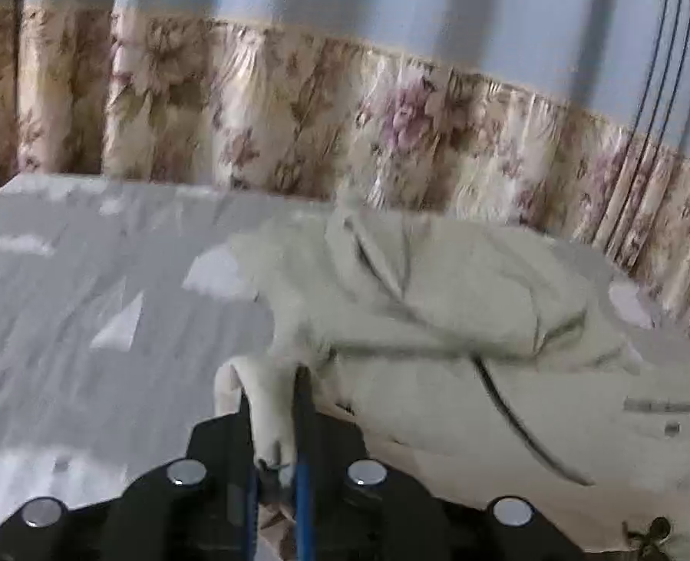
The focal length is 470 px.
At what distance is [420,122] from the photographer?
2.332ft

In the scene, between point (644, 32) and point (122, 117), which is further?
point (644, 32)

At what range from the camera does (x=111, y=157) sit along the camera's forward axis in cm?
60.3

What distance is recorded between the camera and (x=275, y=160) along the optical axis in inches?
27.08

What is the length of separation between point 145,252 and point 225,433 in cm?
42.2

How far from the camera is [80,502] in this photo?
0.725 feet

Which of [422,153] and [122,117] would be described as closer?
[122,117]

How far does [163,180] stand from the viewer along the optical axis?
730 mm

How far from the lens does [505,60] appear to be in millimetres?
726

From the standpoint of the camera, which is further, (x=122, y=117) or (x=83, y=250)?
(x=122, y=117)

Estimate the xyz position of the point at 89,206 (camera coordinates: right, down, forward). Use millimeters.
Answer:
(-316, -91, 521)

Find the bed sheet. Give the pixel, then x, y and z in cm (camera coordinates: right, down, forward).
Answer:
(41, 335), at (-24.1, 4.8, 32.1)

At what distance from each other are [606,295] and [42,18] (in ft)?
2.961

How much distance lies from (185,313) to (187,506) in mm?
346

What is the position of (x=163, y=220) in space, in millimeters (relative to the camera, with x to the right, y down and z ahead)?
(-216, -72, 534)

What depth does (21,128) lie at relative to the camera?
538 millimetres

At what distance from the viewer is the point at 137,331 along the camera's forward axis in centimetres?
36.1

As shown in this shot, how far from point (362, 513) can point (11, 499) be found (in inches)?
9.75

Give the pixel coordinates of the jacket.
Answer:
(464, 335)
